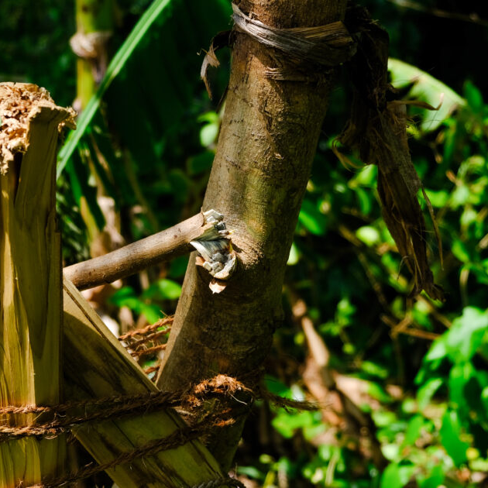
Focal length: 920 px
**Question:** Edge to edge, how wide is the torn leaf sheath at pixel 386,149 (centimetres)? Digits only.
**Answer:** 5.6

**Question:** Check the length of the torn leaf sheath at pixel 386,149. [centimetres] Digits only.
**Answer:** 25.4

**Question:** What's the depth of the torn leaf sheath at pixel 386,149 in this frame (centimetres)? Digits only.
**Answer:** 78.9

